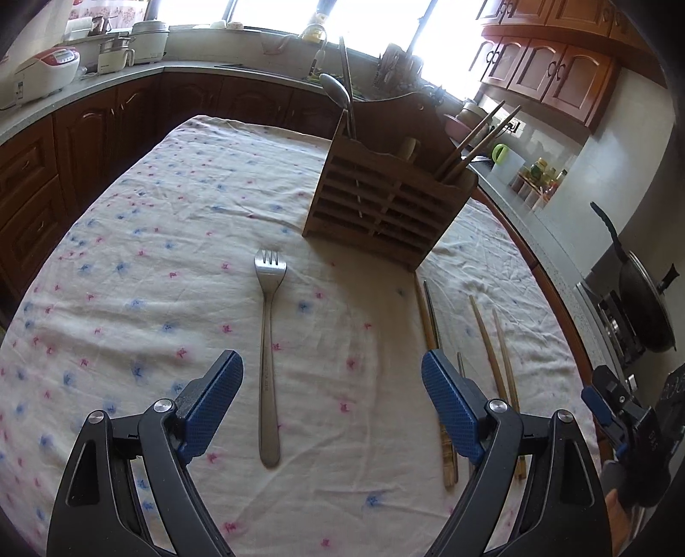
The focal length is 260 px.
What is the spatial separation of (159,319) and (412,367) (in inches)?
8.20

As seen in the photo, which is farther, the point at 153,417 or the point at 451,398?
the point at 451,398

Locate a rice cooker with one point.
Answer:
(39, 75)

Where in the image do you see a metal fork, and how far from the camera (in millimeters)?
(269, 343), 185 millimeters

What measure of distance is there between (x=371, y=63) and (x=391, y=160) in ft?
5.297

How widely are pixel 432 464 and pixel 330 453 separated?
0.083 m

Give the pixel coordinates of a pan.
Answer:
[642,300]

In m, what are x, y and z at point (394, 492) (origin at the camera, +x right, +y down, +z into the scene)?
(0.045, 0.146, 0.135)

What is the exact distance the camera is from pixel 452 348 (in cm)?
24.3

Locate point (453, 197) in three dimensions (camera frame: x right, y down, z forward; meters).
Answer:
(0.122, -0.082, 0.231)

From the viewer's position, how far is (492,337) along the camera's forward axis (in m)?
0.279

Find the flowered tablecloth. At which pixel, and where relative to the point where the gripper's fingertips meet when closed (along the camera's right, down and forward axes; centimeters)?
[171,240], offset (-14.7, -7.3, 8.3)

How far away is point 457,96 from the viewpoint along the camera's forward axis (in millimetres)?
1448

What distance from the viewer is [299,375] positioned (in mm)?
177

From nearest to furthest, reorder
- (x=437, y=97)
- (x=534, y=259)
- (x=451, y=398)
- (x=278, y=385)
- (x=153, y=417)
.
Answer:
(x=153, y=417) → (x=451, y=398) → (x=278, y=385) → (x=534, y=259) → (x=437, y=97)

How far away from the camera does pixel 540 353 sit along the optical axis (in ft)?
0.962

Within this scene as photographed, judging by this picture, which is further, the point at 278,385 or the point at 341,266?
the point at 341,266

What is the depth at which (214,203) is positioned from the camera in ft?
0.876

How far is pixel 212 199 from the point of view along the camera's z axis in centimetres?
27.1

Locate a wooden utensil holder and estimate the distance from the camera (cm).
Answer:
(385, 202), 24.5 cm

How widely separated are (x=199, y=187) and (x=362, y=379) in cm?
27.6

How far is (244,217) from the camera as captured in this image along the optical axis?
0.874 feet
